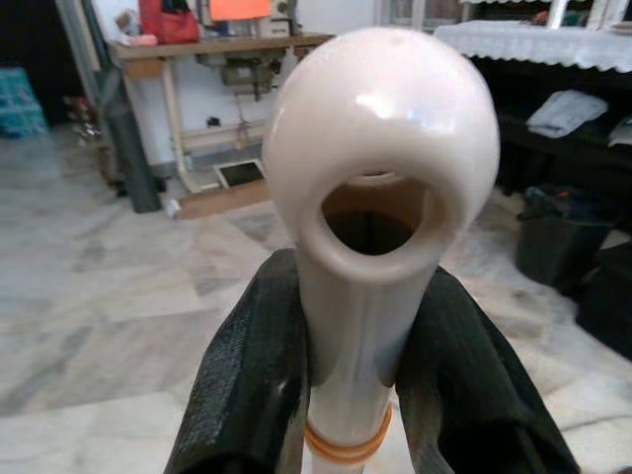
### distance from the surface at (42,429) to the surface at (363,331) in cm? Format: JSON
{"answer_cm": 113.9}

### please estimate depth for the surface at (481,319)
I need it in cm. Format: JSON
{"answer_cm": 7.2}

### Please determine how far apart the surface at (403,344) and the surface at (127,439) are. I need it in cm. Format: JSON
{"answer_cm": 102.1}

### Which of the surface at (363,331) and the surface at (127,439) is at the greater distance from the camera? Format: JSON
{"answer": "surface at (127,439)"}

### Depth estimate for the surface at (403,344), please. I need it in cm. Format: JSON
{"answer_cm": 7.3}

